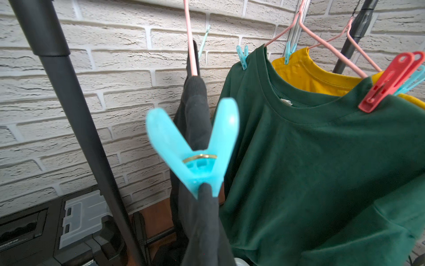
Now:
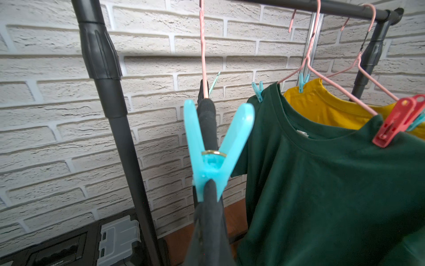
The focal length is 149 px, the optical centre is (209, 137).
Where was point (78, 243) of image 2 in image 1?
[36, 220]
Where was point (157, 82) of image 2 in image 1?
[125, 35]
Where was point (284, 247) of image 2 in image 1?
[258, 215]
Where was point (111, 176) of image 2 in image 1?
[74, 147]
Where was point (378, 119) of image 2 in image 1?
[368, 82]
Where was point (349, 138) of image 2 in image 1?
[335, 105]
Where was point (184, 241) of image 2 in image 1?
[162, 214]
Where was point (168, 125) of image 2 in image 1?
[141, 91]
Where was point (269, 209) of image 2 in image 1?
[246, 180]
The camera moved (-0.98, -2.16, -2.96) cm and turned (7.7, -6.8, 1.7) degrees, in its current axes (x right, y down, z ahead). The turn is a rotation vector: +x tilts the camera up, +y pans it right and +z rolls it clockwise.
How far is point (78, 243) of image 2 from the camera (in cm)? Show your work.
Match in image 1: (36, 220)
Lens distortion: small, but non-square pixels can throw off triangulation
Depth by eye ≈ 42.3 cm
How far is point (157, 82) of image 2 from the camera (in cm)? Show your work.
Match in image 1: (125, 35)
Lens distortion: small, but non-square pixels can throw off triangulation
Depth by eye ≈ 43.5 cm
